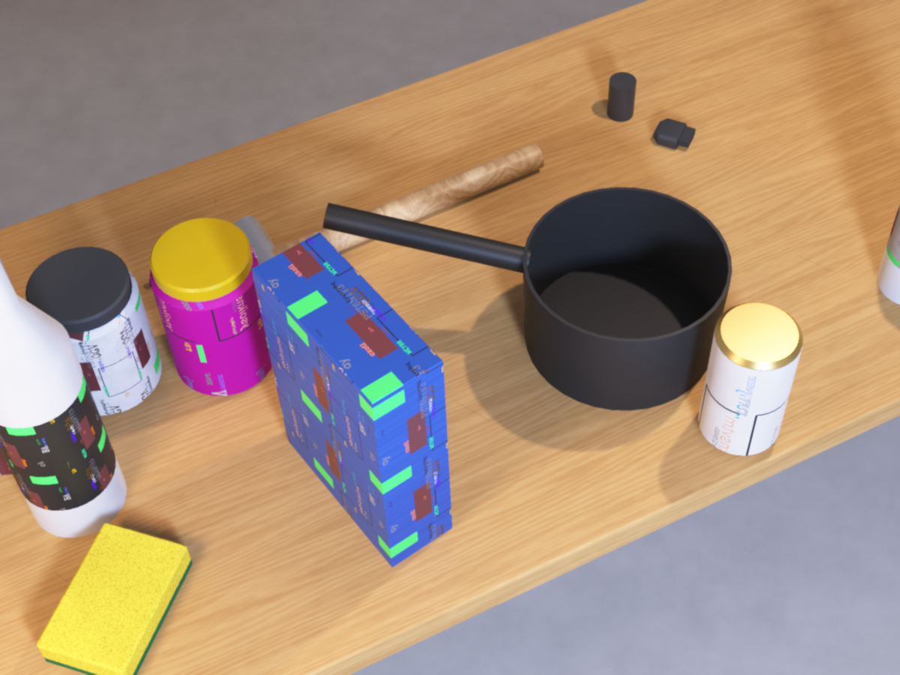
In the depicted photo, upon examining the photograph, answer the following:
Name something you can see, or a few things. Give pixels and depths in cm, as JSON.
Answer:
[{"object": "box", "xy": [358, 396], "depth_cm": 91.3}, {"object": "jar", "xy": [100, 323], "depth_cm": 107.8}]

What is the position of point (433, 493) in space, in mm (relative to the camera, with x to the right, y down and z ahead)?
(-12, 116, 1027)

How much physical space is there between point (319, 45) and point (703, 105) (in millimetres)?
1344

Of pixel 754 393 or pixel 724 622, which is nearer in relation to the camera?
pixel 754 393

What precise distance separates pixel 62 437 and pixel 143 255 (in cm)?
31.9

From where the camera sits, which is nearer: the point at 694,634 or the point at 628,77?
the point at 628,77

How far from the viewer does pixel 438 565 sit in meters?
1.064

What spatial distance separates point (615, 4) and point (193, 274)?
1.751m

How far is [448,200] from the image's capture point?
4.226 feet

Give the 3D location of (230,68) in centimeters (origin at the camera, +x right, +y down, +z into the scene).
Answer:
(-40.6, -49.8, 255.6)

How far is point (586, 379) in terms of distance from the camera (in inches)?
44.39

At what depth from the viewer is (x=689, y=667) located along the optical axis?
178.3 cm

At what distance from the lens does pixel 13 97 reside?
8.274ft

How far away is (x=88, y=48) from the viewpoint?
8.545ft

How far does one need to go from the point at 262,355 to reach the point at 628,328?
316 millimetres

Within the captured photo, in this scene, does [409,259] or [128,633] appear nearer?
[128,633]

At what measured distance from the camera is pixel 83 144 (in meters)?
2.438

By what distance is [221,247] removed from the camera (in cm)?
109.2
